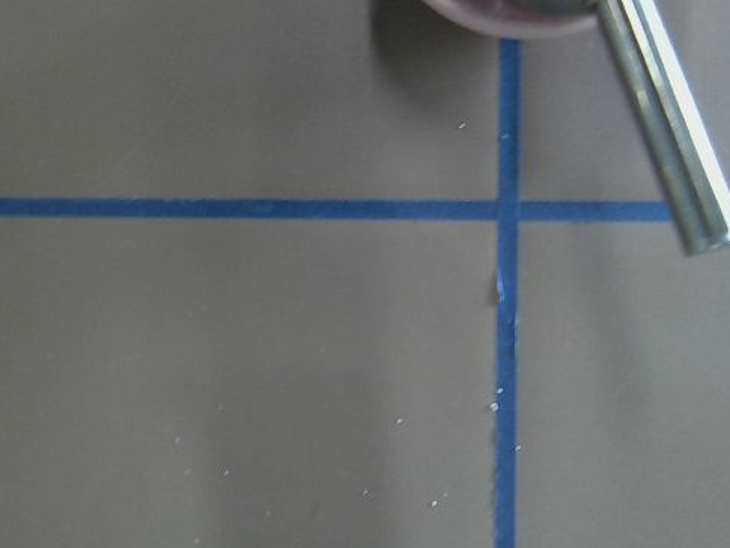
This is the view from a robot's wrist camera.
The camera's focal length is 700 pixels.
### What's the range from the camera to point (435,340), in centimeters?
34.2 centimeters.

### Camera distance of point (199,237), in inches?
13.9 inches.

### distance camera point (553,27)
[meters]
0.274 meters.

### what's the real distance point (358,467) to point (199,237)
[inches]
5.5 inches.

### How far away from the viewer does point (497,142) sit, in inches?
13.3 inches.

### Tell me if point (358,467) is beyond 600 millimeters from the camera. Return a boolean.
False

